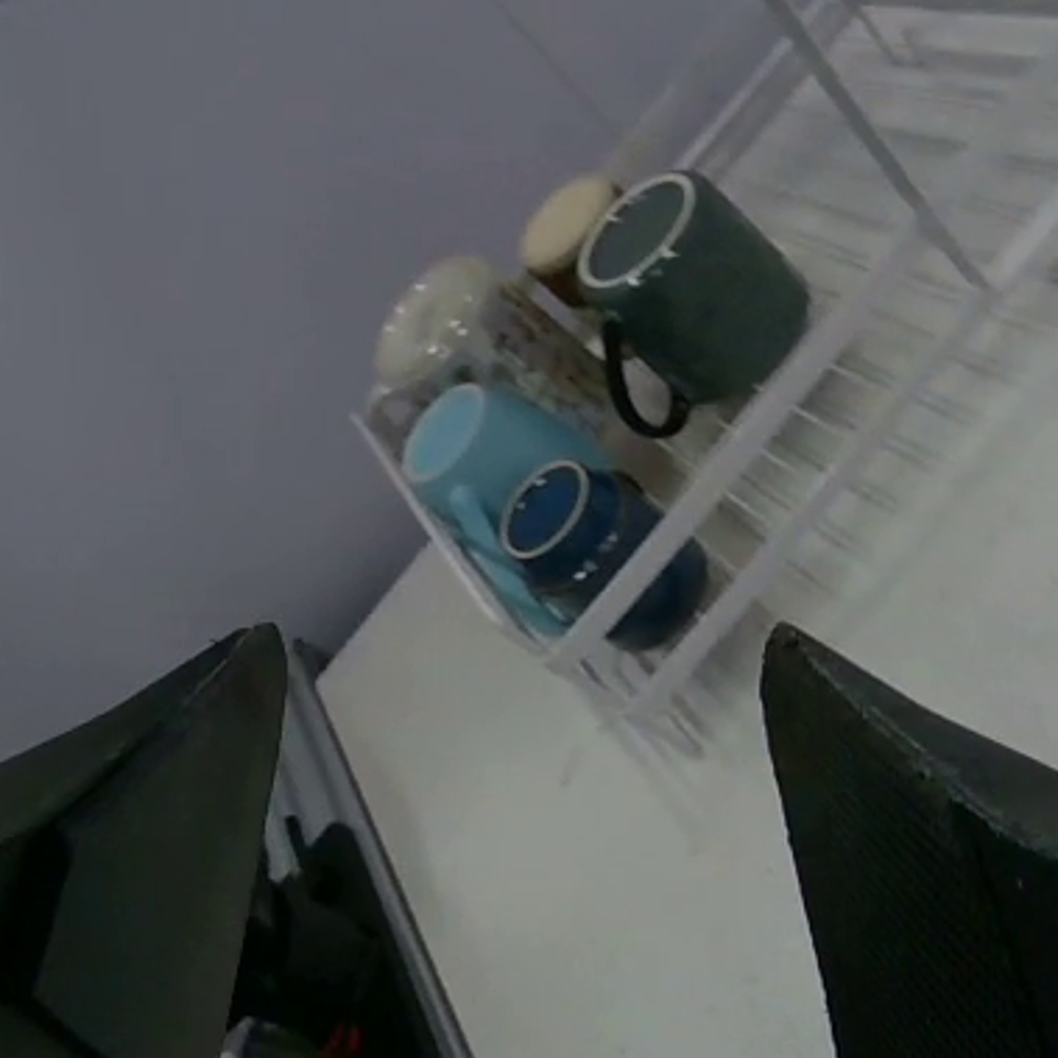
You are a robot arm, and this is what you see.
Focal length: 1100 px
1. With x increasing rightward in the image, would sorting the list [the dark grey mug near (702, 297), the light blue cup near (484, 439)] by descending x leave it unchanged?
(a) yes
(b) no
(a) yes
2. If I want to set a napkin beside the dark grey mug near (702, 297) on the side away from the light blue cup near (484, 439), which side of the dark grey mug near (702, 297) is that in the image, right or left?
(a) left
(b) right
(b) right
